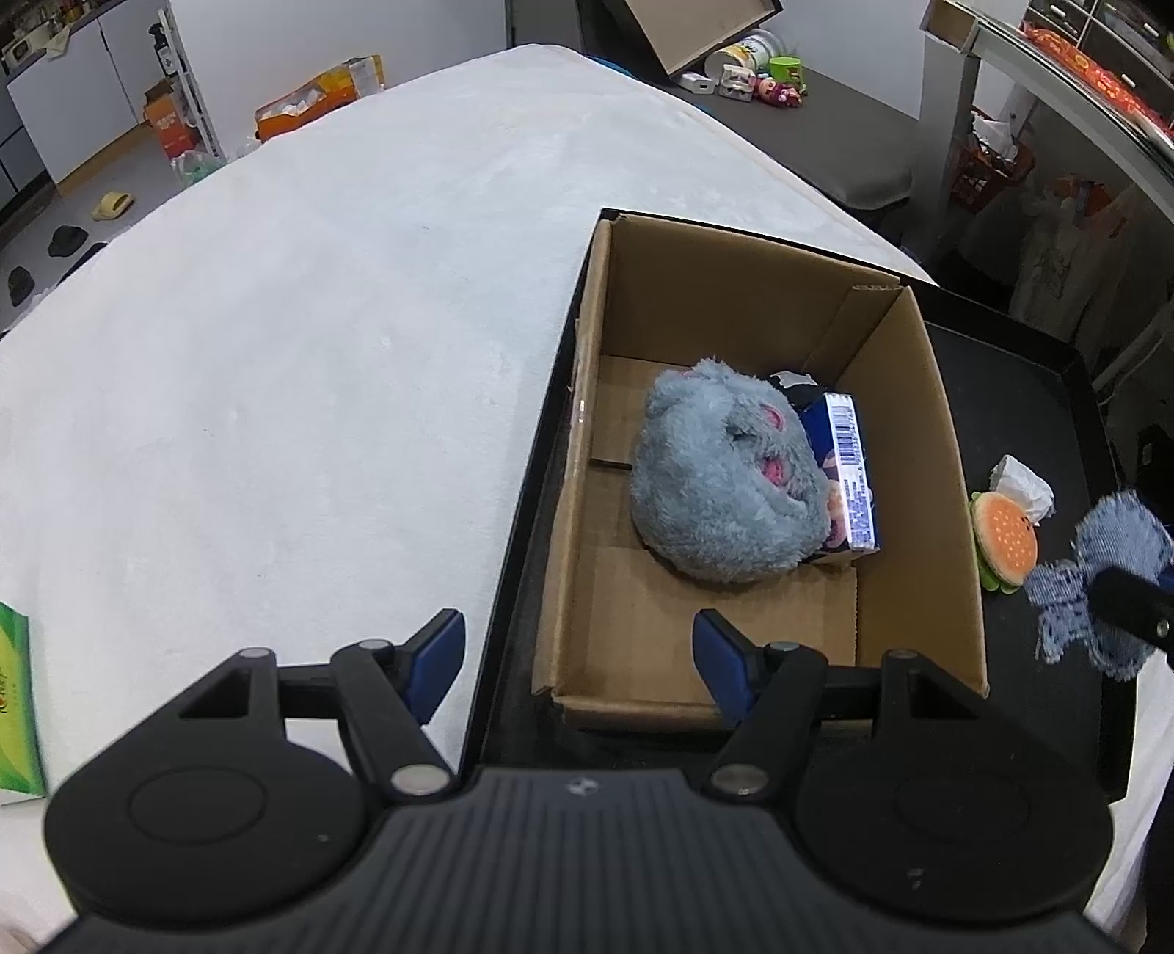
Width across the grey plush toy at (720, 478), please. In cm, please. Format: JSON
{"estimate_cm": 7.9}
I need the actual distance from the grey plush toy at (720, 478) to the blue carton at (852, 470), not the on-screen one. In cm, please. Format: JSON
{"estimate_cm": 6.8}
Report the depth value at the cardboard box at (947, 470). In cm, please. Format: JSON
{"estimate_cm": 17.9}
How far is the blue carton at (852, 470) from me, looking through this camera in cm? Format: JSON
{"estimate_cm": 21.2}
